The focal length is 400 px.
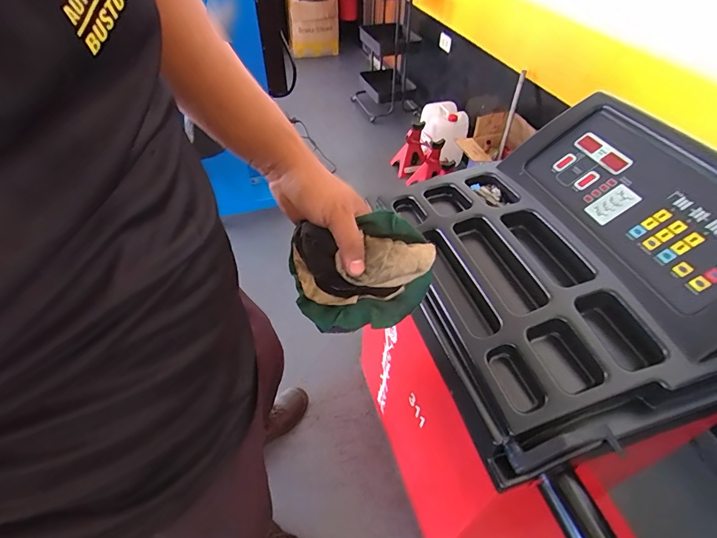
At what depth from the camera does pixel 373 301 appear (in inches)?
16.36

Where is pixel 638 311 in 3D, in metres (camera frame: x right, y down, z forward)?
(0.421, 0.063, 0.601)

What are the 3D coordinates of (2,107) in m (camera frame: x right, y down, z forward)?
(-0.135, -0.061, 0.151)

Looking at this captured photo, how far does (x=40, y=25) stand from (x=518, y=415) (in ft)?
1.910

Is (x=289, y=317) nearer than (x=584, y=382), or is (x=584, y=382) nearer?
(x=584, y=382)

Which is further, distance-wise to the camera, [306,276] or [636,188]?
[636,188]

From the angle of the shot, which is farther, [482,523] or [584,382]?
[482,523]

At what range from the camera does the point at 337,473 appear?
3.916 feet

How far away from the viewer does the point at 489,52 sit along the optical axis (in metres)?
1.967

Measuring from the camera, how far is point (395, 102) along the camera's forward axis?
2.738m

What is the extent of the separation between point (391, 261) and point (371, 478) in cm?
101.2

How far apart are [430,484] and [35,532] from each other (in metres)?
1.038

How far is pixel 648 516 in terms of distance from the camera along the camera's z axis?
4.275 feet

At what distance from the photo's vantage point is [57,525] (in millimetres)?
282

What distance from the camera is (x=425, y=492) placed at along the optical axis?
1123mm

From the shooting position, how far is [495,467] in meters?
0.544

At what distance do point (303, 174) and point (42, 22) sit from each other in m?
0.230

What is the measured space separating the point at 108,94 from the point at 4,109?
0.046 meters

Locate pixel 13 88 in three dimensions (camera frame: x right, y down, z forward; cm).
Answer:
(-13.3, -7.0, 15.4)

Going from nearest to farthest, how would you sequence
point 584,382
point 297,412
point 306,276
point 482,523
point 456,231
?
point 306,276
point 584,382
point 456,231
point 482,523
point 297,412

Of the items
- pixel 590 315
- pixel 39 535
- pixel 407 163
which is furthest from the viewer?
pixel 407 163

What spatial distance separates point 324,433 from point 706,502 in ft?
3.843

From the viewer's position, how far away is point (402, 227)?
391 mm
